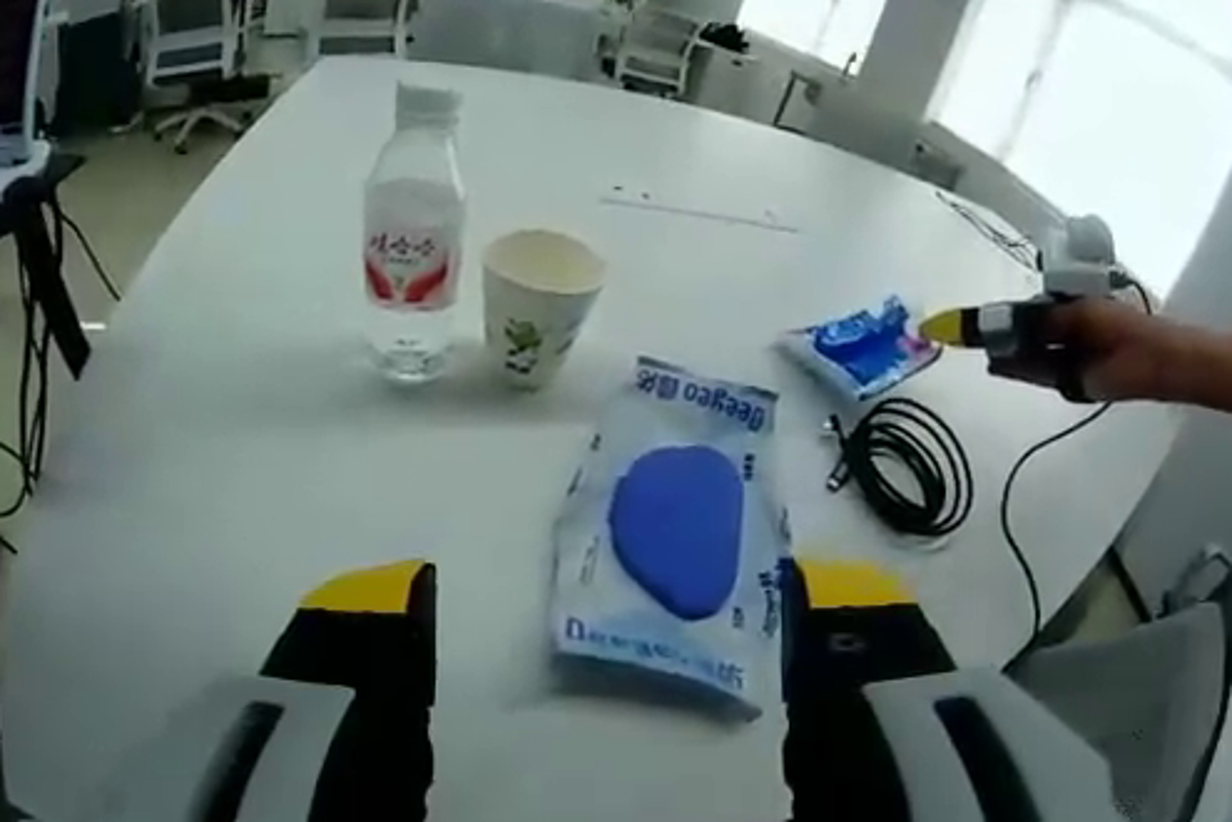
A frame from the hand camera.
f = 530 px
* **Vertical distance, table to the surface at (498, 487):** 0.000 m
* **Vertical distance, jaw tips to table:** 0.124 m
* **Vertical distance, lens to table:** 0.238 m
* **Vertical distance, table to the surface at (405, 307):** 0.061 m
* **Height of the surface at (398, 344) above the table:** 0.032 m
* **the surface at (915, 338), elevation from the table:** 0.060 m
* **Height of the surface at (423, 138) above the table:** 0.150 m
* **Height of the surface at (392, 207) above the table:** 0.118 m
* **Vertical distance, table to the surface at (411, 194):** 0.125 m
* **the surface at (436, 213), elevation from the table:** 0.116 m
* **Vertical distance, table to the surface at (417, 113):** 0.162 m
